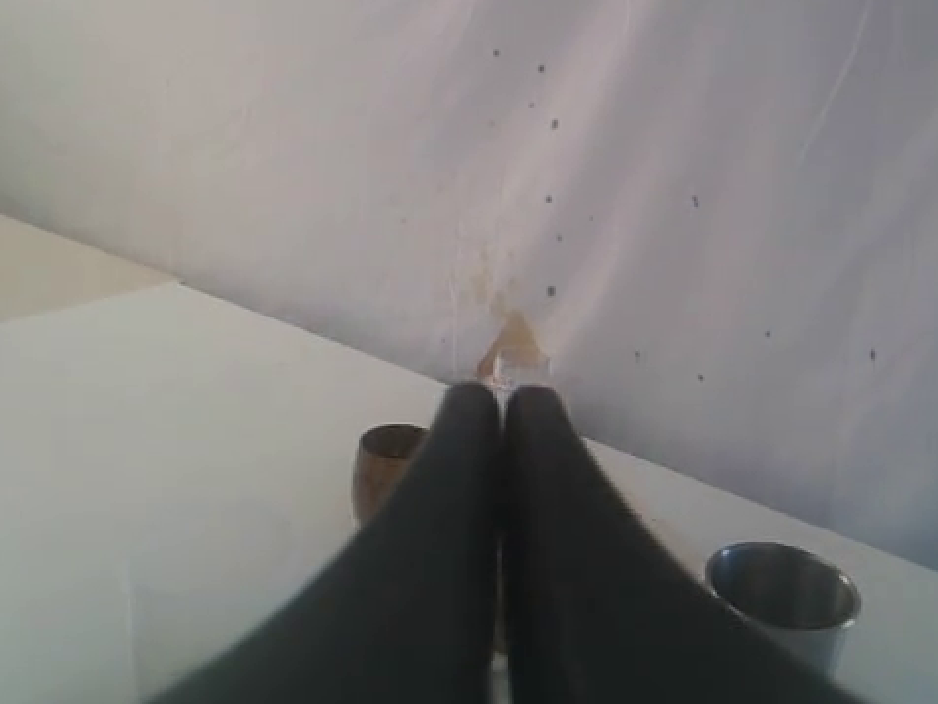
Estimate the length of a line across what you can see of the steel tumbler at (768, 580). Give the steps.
True span ≈ 8.9 cm
Edges: (720, 548), (847, 632)
Span in pixels = √((847 - 720)² + (632 - 548)²) = 152 px
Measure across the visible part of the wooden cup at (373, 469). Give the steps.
True span ≈ 8.2 cm
Edges: (353, 505), (399, 425)
Span in pixels = √((399 - 353)² + (505 - 425)²) = 92 px
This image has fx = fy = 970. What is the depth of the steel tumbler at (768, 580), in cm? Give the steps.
Distance from the camera = focal length × true span / span in pixels = 970 × 8.9 / 152 = 56.8 cm
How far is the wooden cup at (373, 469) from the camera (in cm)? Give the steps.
Distance from the camera = focal length × true span / span in pixels = 970 × 8.2 / 92 = 86.5 cm
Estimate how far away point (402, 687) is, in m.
0.060
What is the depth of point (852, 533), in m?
0.890
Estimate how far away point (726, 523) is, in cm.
88.6
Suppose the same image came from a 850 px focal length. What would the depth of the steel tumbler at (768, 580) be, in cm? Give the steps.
Distance from the camera = focal length × true span / span in pixels = 850 × 8.9 / 152 = 49.8 cm
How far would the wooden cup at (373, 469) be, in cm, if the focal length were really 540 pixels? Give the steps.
Distance from the camera = focal length × true span / span in pixels = 540 × 8.2 / 92 = 48.1 cm
